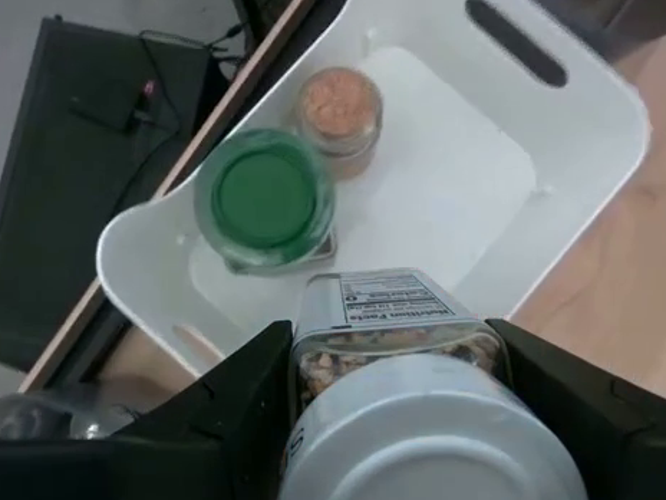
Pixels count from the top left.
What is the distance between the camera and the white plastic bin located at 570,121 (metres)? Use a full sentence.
The distance between the lens and the white plastic bin located at 570,121 is 0.21 metres.
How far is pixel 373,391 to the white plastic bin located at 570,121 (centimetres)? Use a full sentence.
The 3D distance between pixel 373,391 and the white plastic bin located at 570,121 comes to 20 centimetres.
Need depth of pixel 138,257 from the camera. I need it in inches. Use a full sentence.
Looking through the camera, pixel 138,257 is about 8 inches away.
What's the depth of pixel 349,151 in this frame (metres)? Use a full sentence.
The camera is separated from pixel 349,151 by 0.21 metres.
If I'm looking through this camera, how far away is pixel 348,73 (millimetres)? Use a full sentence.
The camera sees pixel 348,73 at a depth of 200 millimetres.
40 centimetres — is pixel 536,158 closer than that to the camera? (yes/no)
Yes.
